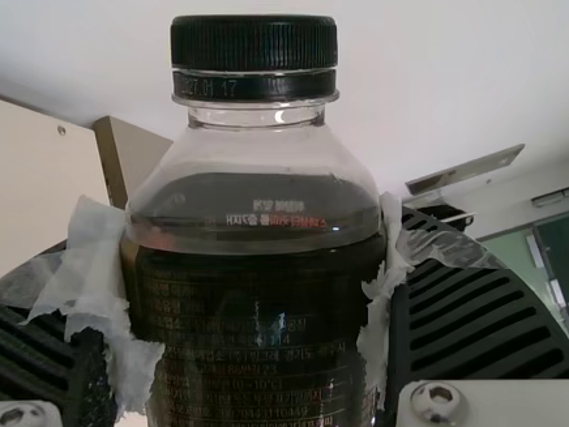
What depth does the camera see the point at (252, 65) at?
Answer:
96 millimeters.
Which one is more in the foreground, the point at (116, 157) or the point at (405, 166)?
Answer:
The point at (116, 157).
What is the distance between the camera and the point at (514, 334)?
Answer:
82 millimeters.
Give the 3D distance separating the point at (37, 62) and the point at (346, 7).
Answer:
401 millimeters.
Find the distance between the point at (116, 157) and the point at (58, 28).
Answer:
235 millimeters.
